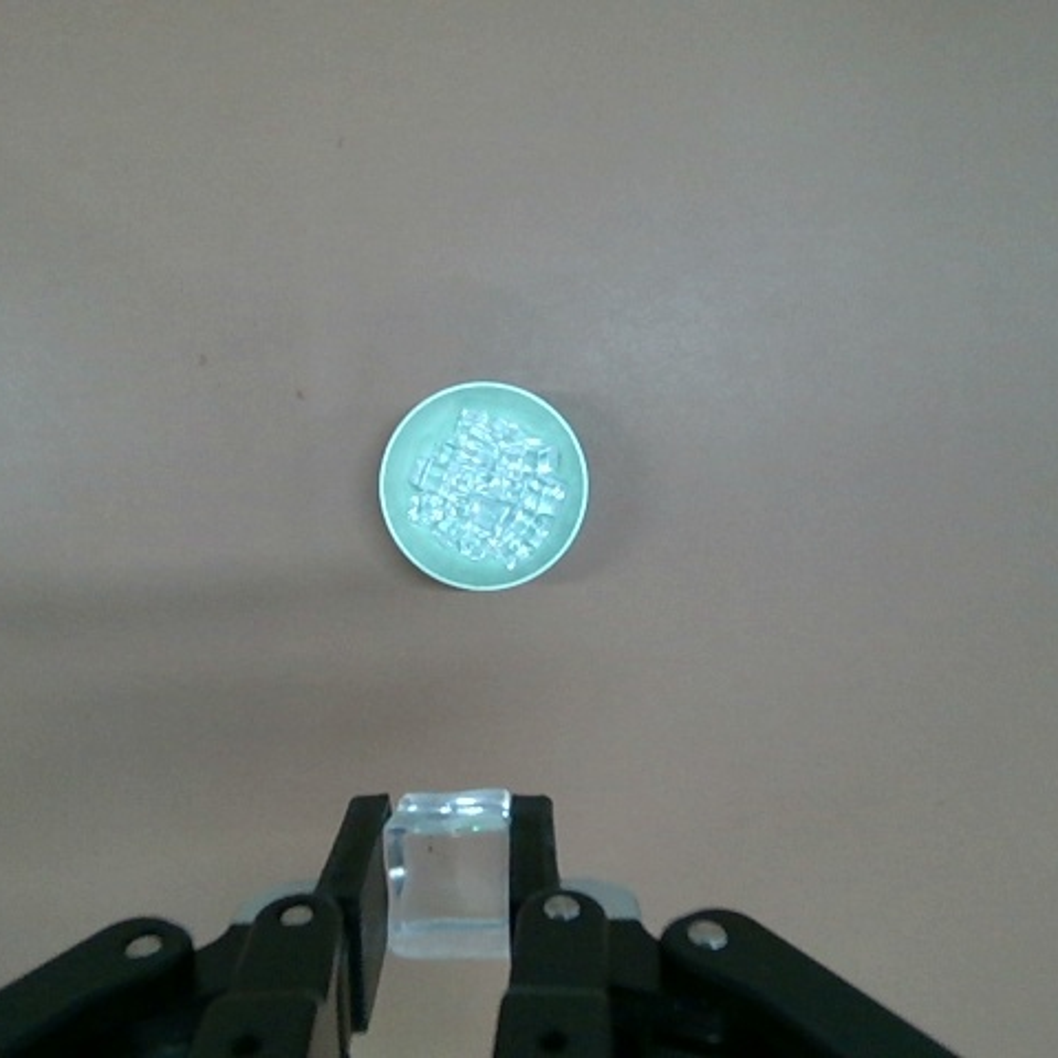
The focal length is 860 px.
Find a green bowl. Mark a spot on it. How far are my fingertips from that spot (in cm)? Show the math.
Where the fingertips would meet: at (449, 843), depth ≈ 16.4 cm
Green bowl: at (428, 424), depth ≈ 56.7 cm
Forward = object depth - fingertip depth = 56.7 - 16.4 = 40.3 cm
Right of the fingertips ≈ -4.0 cm
Down from the fingertips ≈ -13.2 cm
Distance = sqrt(forward^2 + right^2 + down^2) = sqrt(40.3^2 + (-4.0)^2 + (-13.2)^2) = 42.6 cm
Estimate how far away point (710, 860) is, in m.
0.634
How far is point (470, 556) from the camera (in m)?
0.581
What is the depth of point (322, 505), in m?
0.603
